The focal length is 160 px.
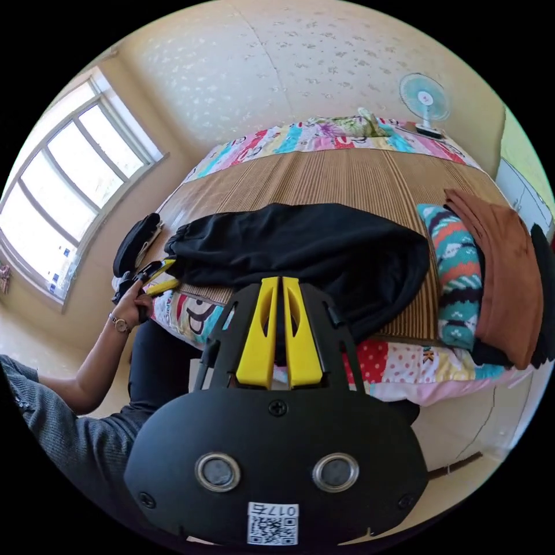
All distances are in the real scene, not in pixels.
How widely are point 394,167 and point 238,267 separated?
80.3 centimetres

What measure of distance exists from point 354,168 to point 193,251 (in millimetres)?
755

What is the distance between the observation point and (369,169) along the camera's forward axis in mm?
546

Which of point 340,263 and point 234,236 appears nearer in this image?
point 340,263

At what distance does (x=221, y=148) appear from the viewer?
1.431 metres

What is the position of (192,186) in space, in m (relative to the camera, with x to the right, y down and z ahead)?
(-0.699, -0.799, 1.096)

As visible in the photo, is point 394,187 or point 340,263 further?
point 394,187

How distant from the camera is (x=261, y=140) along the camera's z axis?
45.08 inches

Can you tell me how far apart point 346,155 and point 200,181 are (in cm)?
108.5

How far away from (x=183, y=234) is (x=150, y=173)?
1.818 metres

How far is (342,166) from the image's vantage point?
0.608m

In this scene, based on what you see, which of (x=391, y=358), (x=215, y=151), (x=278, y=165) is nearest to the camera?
(x=391, y=358)

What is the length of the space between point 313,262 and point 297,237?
11.1 centimetres

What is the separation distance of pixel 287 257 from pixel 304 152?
814 millimetres

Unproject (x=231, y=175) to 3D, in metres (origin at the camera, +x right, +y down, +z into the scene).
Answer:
(-0.305, -0.713, 0.913)

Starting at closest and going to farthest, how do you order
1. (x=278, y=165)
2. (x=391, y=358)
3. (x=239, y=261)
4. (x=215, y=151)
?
(x=391, y=358), (x=239, y=261), (x=278, y=165), (x=215, y=151)

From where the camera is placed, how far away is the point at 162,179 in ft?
4.923

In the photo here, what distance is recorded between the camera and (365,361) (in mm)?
276

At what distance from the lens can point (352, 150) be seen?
661 mm

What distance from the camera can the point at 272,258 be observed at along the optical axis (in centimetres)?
43.3

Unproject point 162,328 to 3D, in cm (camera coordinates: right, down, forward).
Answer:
(-46.4, 18.1, 54.7)

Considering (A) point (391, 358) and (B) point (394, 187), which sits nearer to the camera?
(A) point (391, 358)

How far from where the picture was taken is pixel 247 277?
42.7 centimetres
